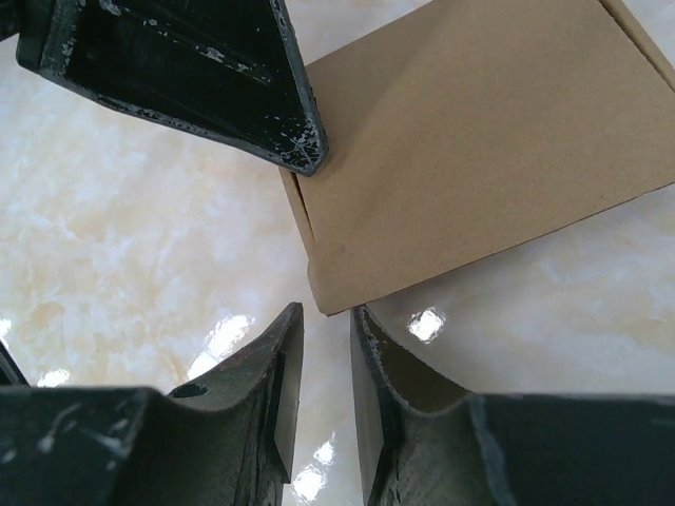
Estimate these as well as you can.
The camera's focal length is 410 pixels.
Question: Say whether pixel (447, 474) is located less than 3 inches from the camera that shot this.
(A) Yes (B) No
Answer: (A) Yes

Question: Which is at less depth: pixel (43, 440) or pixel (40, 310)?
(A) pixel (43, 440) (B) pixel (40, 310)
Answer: (A) pixel (43, 440)

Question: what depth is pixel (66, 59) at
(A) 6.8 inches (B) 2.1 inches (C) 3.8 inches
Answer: (C) 3.8 inches

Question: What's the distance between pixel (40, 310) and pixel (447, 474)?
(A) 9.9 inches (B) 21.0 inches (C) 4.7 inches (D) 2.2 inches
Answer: (A) 9.9 inches

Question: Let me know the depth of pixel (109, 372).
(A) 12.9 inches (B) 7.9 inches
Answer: (B) 7.9 inches

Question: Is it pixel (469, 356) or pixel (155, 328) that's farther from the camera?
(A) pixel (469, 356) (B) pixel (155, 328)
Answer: (B) pixel (155, 328)

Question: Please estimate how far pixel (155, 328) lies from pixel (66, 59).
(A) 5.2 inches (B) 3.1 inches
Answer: (A) 5.2 inches

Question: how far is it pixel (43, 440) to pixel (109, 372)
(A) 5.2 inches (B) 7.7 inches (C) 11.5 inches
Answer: (B) 7.7 inches

